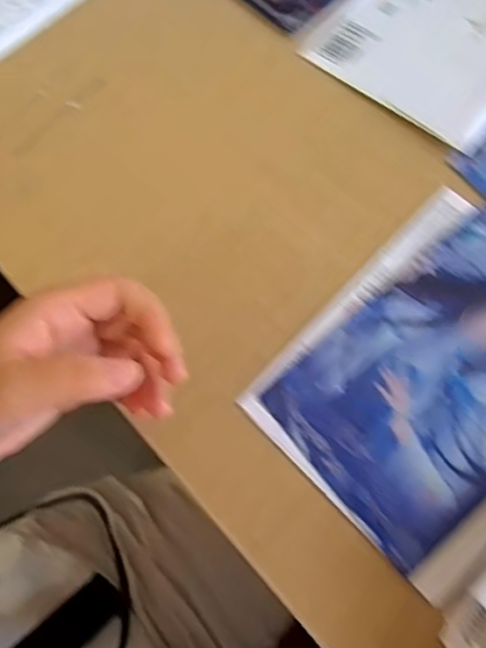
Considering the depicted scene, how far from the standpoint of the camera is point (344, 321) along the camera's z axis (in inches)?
13.47

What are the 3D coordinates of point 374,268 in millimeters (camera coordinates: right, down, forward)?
(73, -32, 349)

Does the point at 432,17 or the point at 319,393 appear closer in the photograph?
the point at 319,393

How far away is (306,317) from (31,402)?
5.95 inches

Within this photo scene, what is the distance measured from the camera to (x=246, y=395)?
1.108 feet

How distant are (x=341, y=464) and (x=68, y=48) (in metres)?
0.309

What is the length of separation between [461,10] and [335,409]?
277 mm

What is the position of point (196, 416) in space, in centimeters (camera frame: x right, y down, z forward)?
(-2.4, 4.7, 33.9)

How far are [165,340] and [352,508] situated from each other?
0.125 m

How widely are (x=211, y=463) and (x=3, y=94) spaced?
26.7 centimetres

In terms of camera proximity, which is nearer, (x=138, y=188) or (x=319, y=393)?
(x=319, y=393)

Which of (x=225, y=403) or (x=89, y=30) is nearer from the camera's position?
(x=225, y=403)

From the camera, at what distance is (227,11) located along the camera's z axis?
400 mm

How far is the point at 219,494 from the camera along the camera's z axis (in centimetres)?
33.0

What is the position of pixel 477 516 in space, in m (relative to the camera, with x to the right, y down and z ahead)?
(0.111, 0.089, 0.313)

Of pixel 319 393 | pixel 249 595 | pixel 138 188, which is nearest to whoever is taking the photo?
pixel 319 393

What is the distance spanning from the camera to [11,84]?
0.392 m

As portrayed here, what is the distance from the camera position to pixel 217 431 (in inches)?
13.24

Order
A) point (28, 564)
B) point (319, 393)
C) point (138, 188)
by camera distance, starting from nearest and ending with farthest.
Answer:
point (319, 393), point (138, 188), point (28, 564)

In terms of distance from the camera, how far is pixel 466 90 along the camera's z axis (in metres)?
0.375

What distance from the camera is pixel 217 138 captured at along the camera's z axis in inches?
14.60

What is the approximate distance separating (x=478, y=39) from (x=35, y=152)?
0.295m

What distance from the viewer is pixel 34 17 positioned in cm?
40.3
